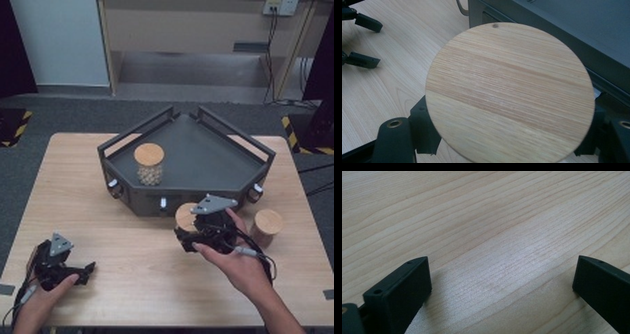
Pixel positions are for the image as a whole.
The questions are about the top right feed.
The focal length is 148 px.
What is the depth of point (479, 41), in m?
0.080
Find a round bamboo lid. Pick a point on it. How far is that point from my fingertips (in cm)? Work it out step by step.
Where the fingertips would meet: at (497, 90), depth ≈ 11.2 cm
Round bamboo lid: at (510, 92), depth ≈ 6.7 cm
Ahead = object depth - fingertip depth = 6.7 - 11.2 = -4.5 cm
Right of the fingertips ≈ 0.2 cm
Down from the fingertips ≈ -0.1 cm
Straight-line distance = √(ahead² + right² + down²) = √((-4.5)² + 0.2² + (-0.1)²) = 4.5 cm
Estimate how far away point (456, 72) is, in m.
0.072
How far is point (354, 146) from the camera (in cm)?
18.8
